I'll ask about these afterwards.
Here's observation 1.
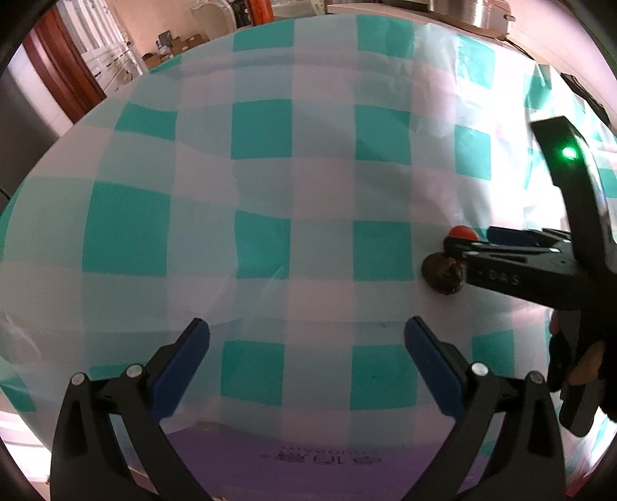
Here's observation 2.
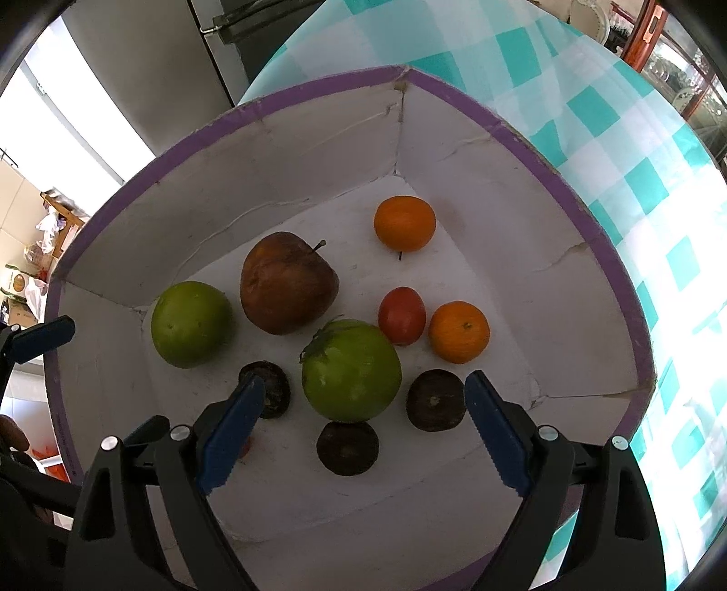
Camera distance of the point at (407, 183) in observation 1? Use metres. about 0.200 m
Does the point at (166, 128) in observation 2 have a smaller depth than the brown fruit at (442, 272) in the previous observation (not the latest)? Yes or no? no
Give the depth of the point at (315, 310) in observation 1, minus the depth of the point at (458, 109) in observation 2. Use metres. 0.061 m
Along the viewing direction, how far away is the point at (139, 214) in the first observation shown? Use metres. about 0.126 m
